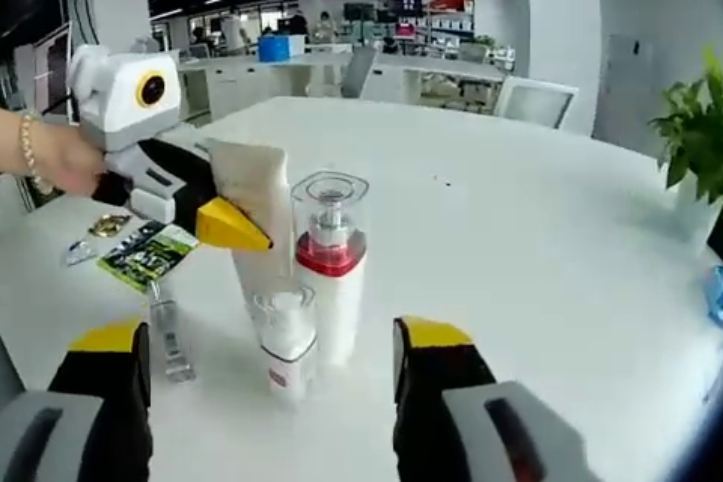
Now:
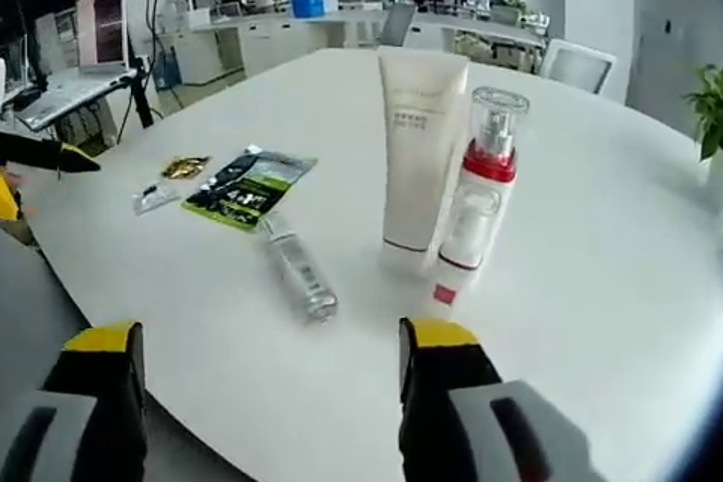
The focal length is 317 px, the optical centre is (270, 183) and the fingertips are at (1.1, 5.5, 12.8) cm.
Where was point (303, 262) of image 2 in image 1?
[170, 329]
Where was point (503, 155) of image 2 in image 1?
[339, 248]
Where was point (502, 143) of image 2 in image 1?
[335, 236]
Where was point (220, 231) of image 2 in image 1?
[124, 291]
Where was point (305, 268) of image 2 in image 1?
[170, 334]
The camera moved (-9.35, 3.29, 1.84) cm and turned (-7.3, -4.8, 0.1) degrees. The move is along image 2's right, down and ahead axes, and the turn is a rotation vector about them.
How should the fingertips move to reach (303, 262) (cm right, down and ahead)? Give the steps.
Match in image 1: (170, 329)
Lens distortion: too large to triangulate
Depth ~ 25.2 cm
Right of the camera ~ 2.7 cm
Down from the camera ~ 6.5 cm
From the fingertips = (right, down, depth) - fingertips = (2.7, 6.5, 25.2) - (1.1, 5.5, 12.8) = (1.6, 1.0, 12.4) cm
Between the fingers? no
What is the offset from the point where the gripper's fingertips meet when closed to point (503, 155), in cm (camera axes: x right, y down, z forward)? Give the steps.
Match in image 1: (339, 248)
Lens distortion: too large to triangulate
Depth ~ 15.6 cm
Right of the camera ~ 14.3 cm
Down from the camera ~ -1.7 cm
From the fingertips = (right, down, depth) - fingertips = (14.3, -1.7, 15.6) - (1.1, 5.5, 12.8) = (13.2, -7.2, 2.8) cm
Between the fingers? no
